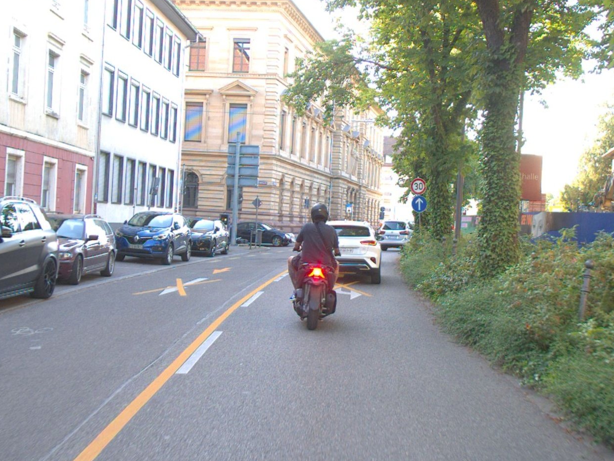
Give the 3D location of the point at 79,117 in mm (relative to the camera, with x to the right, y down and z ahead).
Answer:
(-8529, -4028, 30081)

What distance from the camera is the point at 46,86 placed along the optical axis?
26452 millimetres

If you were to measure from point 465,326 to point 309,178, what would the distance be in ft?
194

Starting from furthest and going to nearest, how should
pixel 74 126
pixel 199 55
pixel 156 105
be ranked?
pixel 199 55, pixel 156 105, pixel 74 126

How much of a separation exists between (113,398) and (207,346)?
115 inches

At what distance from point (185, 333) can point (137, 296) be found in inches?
198

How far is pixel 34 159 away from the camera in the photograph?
25.6m

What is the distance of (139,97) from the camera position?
1476 inches

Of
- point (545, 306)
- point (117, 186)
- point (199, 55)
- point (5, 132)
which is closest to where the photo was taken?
point (545, 306)

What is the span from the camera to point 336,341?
32.7 feet

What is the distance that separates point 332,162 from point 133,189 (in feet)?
140

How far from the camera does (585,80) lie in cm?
2347

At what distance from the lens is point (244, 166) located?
4401 centimetres

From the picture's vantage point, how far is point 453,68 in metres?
20.7

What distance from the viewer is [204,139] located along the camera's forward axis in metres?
58.0

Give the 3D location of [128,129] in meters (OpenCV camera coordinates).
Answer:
(-8.05, -4.34, 36.19)

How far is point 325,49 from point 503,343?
20065 mm

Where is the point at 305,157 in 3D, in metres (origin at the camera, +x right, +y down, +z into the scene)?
(-0.16, -5.84, 67.26)

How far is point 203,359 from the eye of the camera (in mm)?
8548

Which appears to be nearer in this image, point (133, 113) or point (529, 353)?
point (529, 353)

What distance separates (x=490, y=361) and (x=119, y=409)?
404 centimetres

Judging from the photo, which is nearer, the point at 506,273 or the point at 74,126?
the point at 506,273

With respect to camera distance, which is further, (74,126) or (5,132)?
(74,126)
